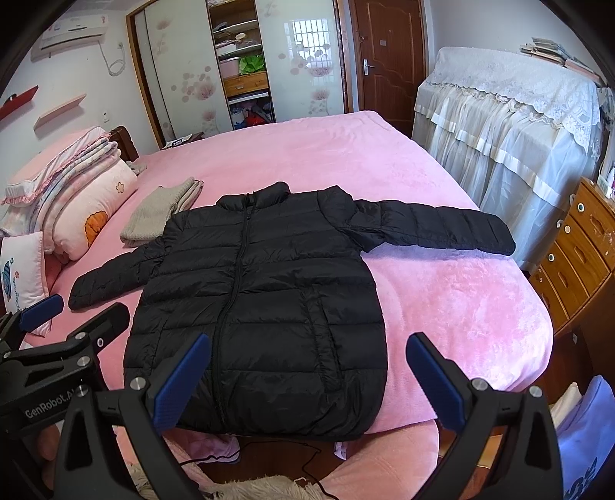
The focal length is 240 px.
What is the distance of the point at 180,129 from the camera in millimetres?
1957

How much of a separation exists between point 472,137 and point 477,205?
1.273 ft

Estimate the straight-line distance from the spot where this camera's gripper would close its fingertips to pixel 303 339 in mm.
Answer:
208

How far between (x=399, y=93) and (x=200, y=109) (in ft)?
7.66

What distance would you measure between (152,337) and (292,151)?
875 millimetres

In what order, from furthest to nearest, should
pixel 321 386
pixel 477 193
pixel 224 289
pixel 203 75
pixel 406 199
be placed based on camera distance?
1. pixel 203 75
2. pixel 477 193
3. pixel 406 199
4. pixel 224 289
5. pixel 321 386

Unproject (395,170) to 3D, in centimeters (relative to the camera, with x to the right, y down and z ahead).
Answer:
(28.6, -30.8, 69.7)

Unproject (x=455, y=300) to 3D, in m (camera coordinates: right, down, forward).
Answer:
(0.269, 0.066, 0.371)

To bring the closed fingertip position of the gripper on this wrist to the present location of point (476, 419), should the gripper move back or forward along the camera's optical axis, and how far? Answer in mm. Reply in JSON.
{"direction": "back", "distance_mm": 80}

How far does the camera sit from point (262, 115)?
2201mm

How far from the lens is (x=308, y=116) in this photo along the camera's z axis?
1975 millimetres

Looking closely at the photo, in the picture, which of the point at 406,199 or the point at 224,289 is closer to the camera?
the point at 224,289

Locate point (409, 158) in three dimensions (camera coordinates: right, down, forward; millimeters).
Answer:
(372, -391, 756)

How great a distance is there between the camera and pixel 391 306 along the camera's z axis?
392 millimetres

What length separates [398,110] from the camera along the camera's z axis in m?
2.39

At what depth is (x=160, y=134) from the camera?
76.86 inches

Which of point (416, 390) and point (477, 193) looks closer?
point (416, 390)

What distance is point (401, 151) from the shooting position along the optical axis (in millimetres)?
806

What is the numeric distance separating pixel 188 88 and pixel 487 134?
2.51m

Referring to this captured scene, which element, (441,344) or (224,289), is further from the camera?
(224,289)

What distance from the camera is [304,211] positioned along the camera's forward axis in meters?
0.56

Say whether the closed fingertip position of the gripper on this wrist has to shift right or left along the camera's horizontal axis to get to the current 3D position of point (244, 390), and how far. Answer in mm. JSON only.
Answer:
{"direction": "left", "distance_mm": 89}

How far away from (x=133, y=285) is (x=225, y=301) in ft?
1.14

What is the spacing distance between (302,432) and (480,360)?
11.76 inches

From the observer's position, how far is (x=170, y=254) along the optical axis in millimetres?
526

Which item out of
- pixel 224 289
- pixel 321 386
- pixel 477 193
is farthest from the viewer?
pixel 477 193

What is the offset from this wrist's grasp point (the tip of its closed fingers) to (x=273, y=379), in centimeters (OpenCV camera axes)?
(-4.8, 11.7, 15.7)
